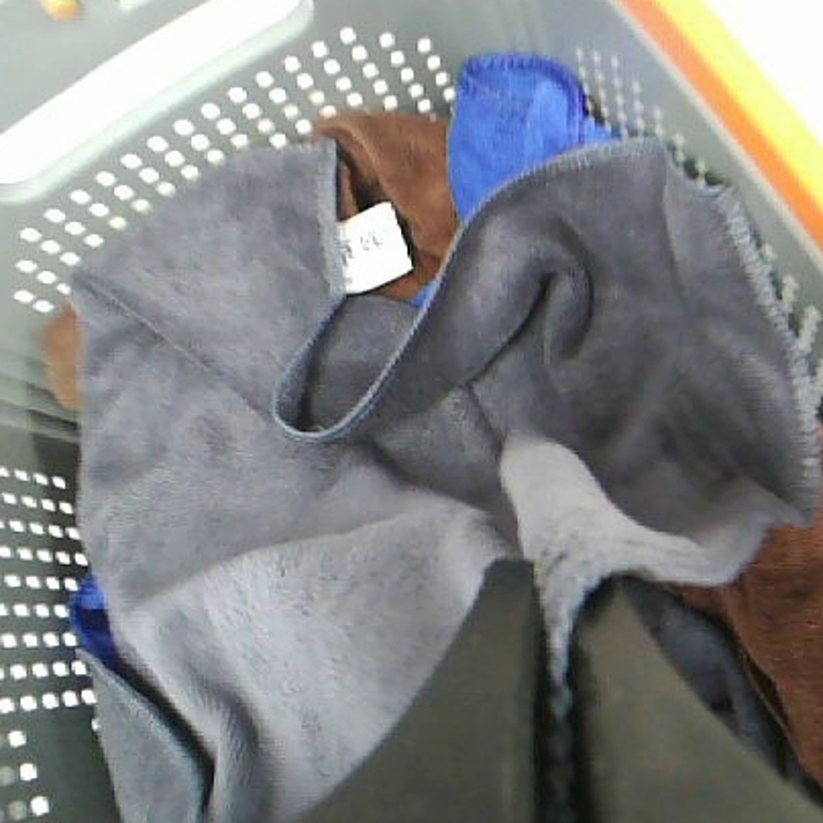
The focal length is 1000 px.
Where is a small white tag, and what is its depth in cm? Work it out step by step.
Location: (367, 249)
Opposite edges: (358, 214), (382, 286)
Size in pixels = sqrt((382 - 358)^2 + (286 - 214)^2) = 76 px
Real size: about 2.7 cm
Distance = focal length * real size / size in pixels = 1000 * 2.7 / 76 = 35.5 cm
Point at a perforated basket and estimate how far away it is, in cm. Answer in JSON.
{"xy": [182, 47], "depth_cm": 30.2}
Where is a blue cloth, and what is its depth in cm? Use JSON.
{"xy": [516, 119], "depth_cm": 33.4}
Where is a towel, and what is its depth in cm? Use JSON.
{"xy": [304, 516], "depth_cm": 35.0}
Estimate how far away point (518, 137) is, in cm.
33.3
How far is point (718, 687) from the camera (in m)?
0.33
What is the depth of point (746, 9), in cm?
44.1
